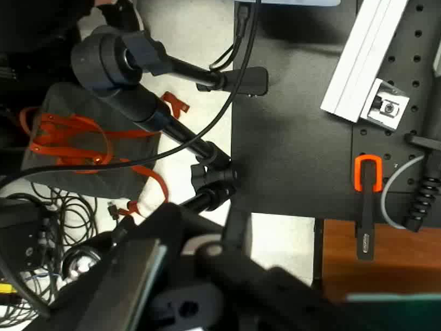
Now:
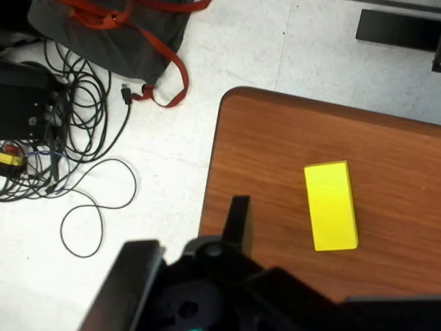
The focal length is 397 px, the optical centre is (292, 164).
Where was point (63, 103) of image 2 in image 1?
[55, 227]
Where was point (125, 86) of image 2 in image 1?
[111, 203]
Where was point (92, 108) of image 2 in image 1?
[83, 227]
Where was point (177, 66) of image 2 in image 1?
[156, 179]
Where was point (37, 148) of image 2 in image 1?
[34, 272]
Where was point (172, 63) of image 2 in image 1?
[150, 178]
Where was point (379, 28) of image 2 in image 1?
hidden
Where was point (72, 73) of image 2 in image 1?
[59, 198]
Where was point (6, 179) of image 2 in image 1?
[6, 306]
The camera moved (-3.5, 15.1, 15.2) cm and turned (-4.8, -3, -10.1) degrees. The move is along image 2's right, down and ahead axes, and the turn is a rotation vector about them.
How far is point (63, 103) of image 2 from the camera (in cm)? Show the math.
In image 1: (55, 227)
Lens distortion: small
Corrected for the turn = (55, 227) rotated by (4.8, 3, 10.1) degrees = (79, 153)
Disparity in y = 153 - 103 = 50 px
Pixels from centre = 153 - 164 = -11 px
Depth = (focal length * move down - pixels from centre * move ahead) / disparity = (397 * 15.1 - (-11) * 15.2) / 50 = (5994.7 - (-167.2)) / 50 = 6161.9 / 50 = 123.2 cm
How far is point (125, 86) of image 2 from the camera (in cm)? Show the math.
In image 1: (111, 203)
Lens distortion: small
Corrected for the turn = (111, 203) rotated by (4.8, 3, 10.1) degrees = (135, 140)
Disparity in y = 140 - 86 = 54 px
Pixels from centre = 140 - 164 = -24 px
Depth = (focal length * move down - pixels from centre * move ahead) / disparity = (397 * 15.1 - (-24) * 15.2) / 54 = (5994.7 - (-364.8)) / 54 = 6359.5 / 54 = 117.8 cm
